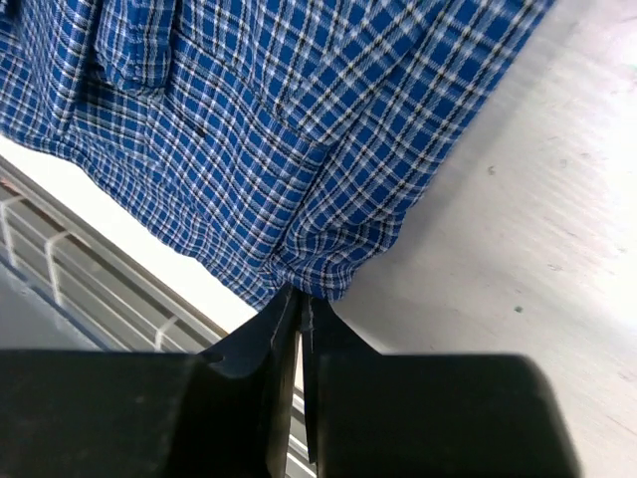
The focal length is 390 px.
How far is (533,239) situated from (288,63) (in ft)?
0.264

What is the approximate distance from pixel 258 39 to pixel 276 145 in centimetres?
2.7

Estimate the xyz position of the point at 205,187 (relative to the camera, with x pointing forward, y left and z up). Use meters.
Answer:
(0.135, 0.039, 0.020)

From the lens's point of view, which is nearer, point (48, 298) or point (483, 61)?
point (483, 61)

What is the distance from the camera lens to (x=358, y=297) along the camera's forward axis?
0.144 metres

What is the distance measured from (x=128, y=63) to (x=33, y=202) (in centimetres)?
17.6

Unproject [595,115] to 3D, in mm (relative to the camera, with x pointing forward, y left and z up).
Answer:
(87, -62, 29)

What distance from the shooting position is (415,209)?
118 mm

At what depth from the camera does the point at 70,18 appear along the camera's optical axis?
0.113 meters

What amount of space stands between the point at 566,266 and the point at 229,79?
4.28 inches

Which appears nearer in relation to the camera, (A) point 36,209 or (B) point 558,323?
(B) point 558,323

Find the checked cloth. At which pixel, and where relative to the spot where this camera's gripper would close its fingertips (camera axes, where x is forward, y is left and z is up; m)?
(300,149), offset (-0.042, -0.001, 0.043)

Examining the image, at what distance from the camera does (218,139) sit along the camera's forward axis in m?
0.125

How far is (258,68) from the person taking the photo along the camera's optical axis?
0.340ft

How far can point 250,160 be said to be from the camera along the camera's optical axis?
118 mm

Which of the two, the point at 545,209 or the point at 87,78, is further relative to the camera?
the point at 87,78

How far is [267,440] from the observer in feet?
0.208

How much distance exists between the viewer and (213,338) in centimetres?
20.6
